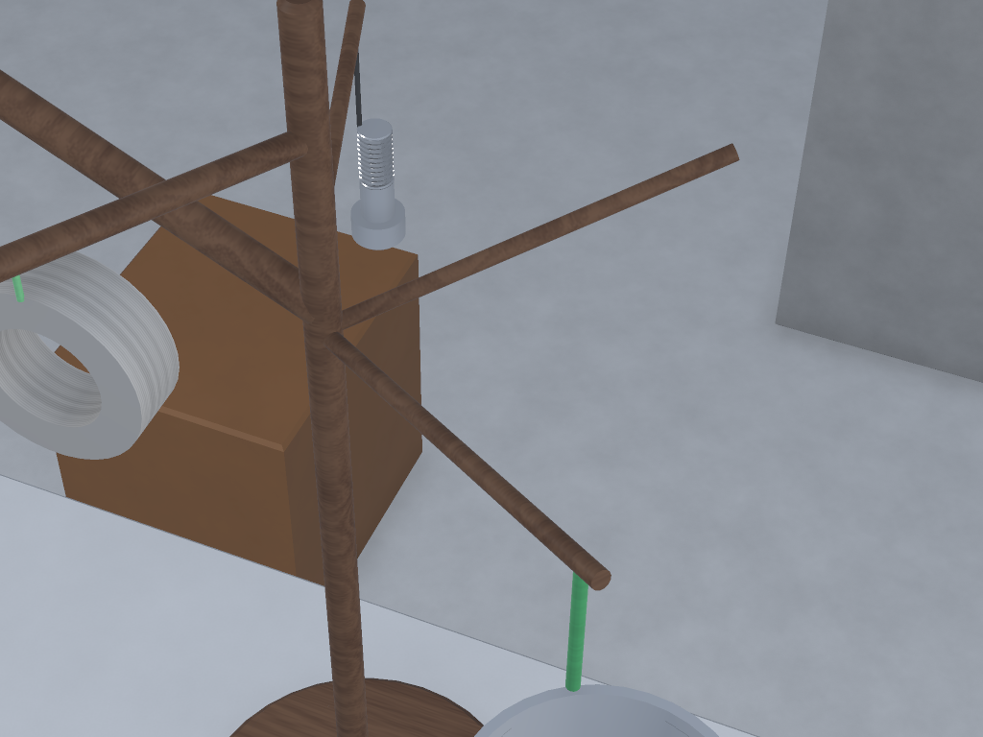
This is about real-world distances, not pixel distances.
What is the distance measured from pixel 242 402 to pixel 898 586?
725 mm

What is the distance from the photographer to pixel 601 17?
2676 mm

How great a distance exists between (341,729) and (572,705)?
221 mm

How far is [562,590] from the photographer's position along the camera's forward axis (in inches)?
75.91

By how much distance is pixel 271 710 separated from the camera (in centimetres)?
75.8

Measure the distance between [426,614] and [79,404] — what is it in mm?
1458

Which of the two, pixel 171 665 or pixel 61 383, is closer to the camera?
pixel 61 383

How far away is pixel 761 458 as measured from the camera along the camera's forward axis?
2065mm

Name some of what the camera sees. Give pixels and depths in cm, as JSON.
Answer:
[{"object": "bolt", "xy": [376, 190], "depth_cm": 61.5}]

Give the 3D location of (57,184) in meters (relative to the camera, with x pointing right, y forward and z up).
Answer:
(-0.563, 2.391, 0.238)

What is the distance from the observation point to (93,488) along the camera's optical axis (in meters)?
1.82

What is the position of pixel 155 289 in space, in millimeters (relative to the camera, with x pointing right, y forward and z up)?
(-329, 1807, 78)

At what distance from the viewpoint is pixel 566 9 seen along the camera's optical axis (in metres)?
2.69

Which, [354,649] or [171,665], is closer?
[354,649]

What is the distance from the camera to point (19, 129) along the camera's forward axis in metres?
0.53

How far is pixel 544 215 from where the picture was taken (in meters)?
2.36

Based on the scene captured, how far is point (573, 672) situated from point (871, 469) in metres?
1.64

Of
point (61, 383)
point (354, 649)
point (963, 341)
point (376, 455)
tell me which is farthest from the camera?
point (963, 341)
